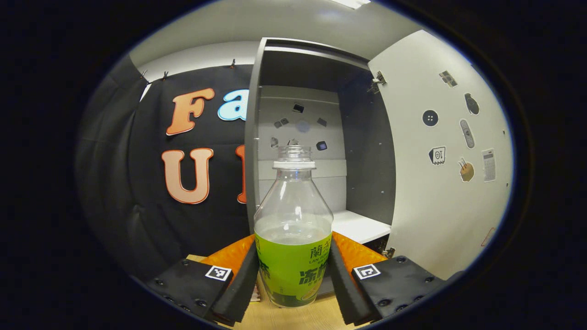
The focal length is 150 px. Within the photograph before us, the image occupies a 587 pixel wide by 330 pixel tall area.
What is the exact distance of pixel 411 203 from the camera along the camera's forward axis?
10.07 inches

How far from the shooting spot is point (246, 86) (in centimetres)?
66.8

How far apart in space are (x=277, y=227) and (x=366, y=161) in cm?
45.4

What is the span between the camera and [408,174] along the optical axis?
275 mm

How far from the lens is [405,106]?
260 millimetres

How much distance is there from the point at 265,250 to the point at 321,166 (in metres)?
0.482

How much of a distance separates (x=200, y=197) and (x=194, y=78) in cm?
82.1

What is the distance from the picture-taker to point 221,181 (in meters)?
0.602

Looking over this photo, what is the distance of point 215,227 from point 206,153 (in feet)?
1.330

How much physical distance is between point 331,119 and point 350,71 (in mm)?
256

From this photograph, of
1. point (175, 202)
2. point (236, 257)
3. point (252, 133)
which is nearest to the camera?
point (236, 257)

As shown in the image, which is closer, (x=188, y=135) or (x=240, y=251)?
(x=240, y=251)

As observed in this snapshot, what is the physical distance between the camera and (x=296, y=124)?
554mm

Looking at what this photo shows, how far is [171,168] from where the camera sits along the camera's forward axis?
54.6 cm

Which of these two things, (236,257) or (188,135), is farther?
(188,135)

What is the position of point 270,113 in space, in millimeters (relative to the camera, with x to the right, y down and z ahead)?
(-86, -238, 539)

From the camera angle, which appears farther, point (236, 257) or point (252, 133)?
point (252, 133)

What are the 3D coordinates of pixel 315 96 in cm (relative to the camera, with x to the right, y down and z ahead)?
(10.6, -35.9, 58.5)

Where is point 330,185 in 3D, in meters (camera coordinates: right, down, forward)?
(0.150, 0.083, 0.551)

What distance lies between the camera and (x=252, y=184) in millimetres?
221

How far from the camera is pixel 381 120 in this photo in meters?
0.365

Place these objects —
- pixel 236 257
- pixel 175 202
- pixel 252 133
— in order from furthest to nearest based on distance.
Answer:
pixel 175 202
pixel 252 133
pixel 236 257
